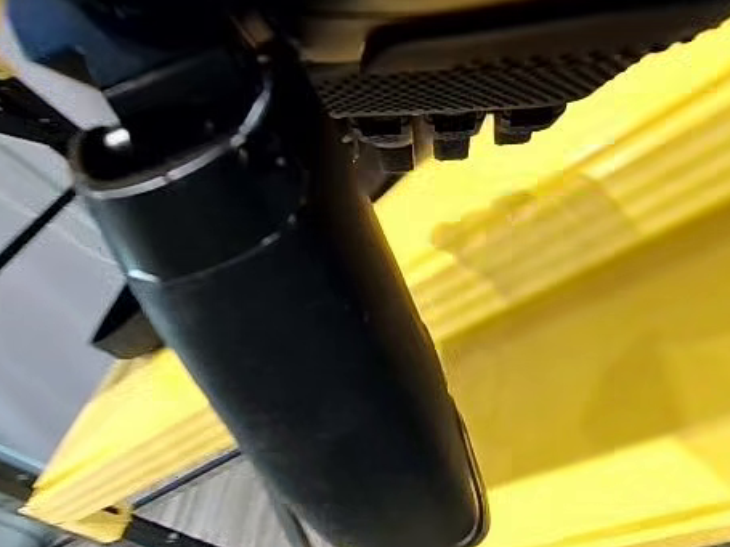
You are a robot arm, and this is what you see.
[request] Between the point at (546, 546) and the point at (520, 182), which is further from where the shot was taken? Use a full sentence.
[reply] Of the pair the point at (520, 182) and the point at (546, 546), the one farther out is the point at (546, 546).
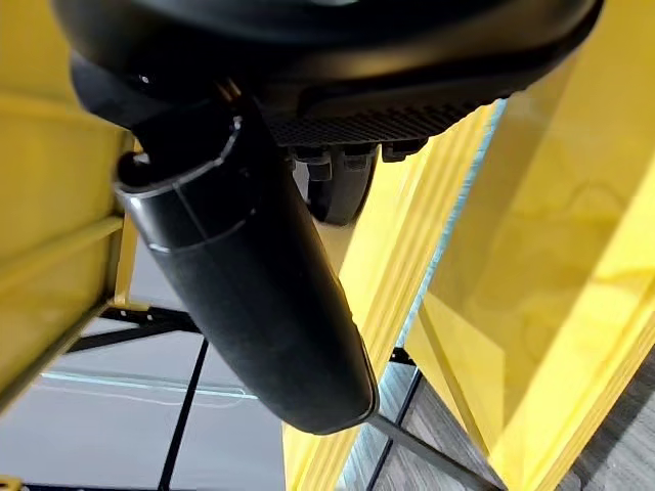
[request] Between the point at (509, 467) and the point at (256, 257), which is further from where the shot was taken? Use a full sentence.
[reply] Of the pair the point at (256, 257) and the point at (509, 467), the one farther out is the point at (509, 467).
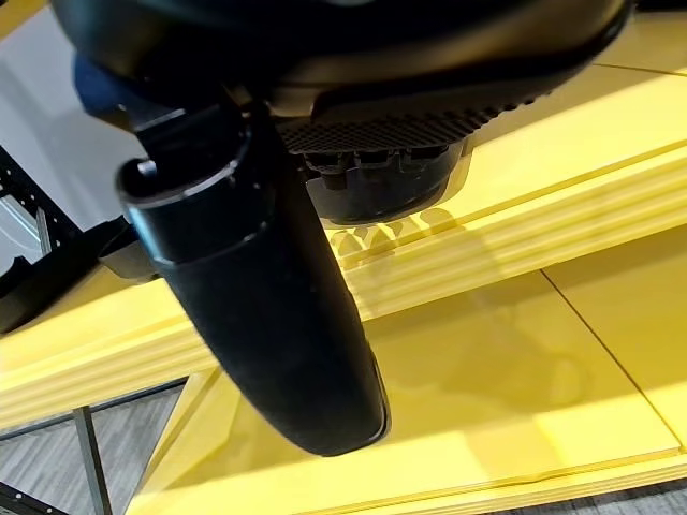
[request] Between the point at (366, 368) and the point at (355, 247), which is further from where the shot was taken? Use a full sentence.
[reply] Of the pair the point at (355, 247) and the point at (366, 368), the one farther out is the point at (355, 247).
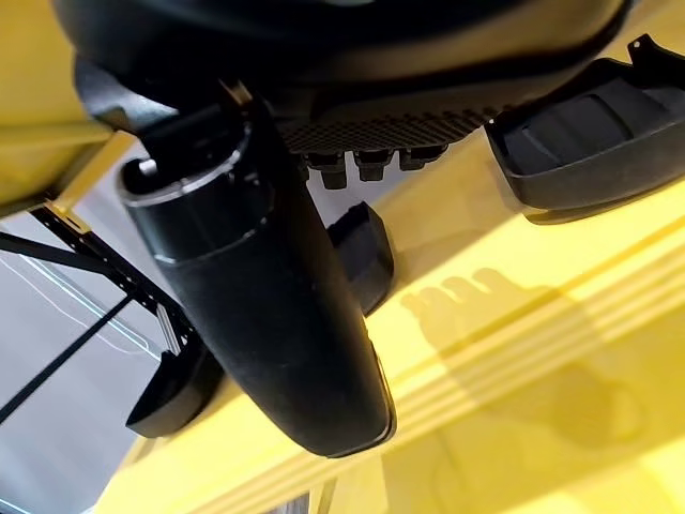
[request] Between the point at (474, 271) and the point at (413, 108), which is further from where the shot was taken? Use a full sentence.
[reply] Of the pair the point at (413, 108) and the point at (474, 271), the one farther out is the point at (474, 271).
